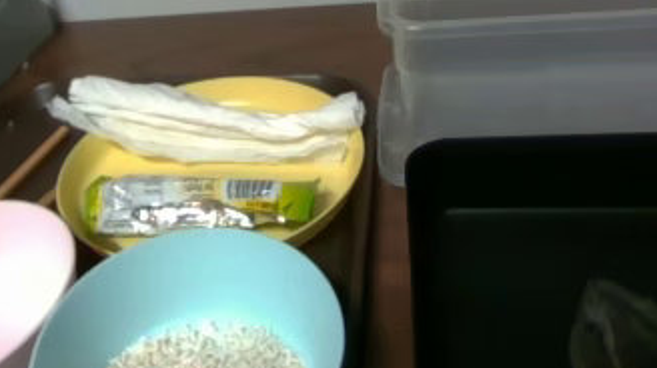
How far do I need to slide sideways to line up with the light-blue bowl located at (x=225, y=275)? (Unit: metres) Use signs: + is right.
-0.010
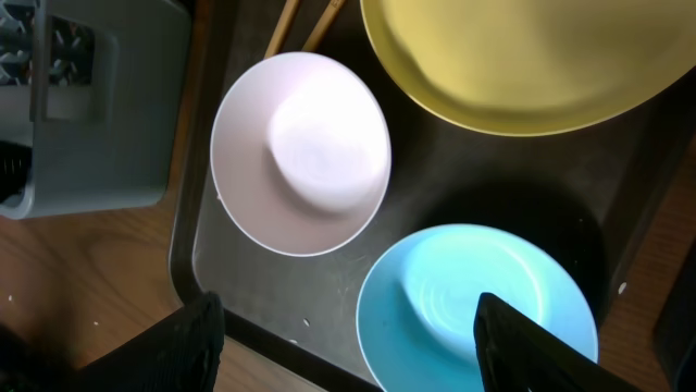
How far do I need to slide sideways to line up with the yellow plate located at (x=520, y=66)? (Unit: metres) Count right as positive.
+0.101
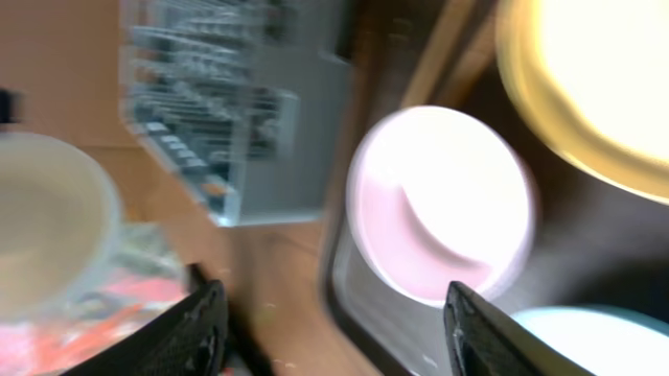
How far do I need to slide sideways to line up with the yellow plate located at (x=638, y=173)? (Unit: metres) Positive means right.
+0.145
